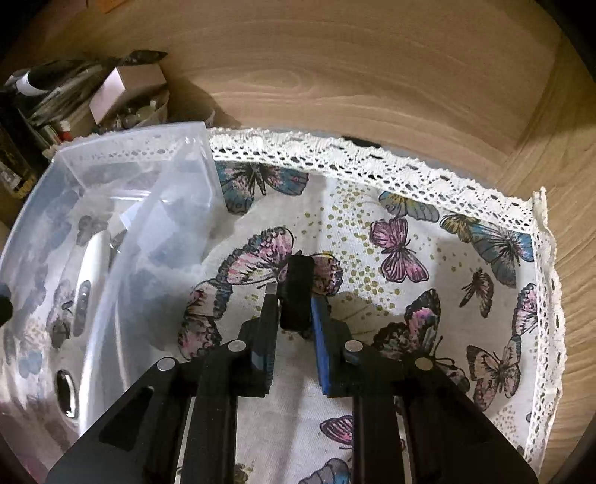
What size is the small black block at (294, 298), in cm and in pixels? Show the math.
Real size ≈ 4.6 cm
Endpoints: (293, 331), (297, 254)
Apparent size = sqrt((297 - 293)^2 + (331 - 254)^2) = 77 px
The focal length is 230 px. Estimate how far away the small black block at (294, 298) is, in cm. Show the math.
Distance from the camera = focal length * real size / apparent size = 230 * 4.6 / 77 = 13.7 cm
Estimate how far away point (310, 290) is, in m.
0.129
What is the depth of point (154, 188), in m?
0.083
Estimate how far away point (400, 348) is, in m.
0.118
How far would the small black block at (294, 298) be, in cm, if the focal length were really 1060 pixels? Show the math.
Distance from the camera = focal length * real size / apparent size = 1060 * 4.6 / 77 = 63.3 cm
